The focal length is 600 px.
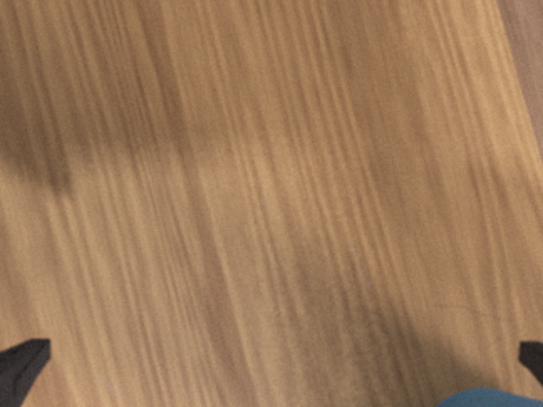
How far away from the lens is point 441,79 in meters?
0.212

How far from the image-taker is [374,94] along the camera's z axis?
208 millimetres

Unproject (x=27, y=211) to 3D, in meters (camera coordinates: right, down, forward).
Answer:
(-0.078, 0.003, 0.187)

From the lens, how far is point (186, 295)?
0.193 meters

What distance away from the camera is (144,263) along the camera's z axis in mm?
192

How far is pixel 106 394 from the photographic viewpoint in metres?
0.188

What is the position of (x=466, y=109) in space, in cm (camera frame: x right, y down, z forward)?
(6.8, -3.3, 21.3)

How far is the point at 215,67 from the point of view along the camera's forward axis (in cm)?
19.9

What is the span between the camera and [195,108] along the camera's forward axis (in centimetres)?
19.7

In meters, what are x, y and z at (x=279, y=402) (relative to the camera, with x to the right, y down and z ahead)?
(0.002, 0.065, 0.197)

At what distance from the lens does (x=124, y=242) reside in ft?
0.627

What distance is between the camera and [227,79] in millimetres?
199
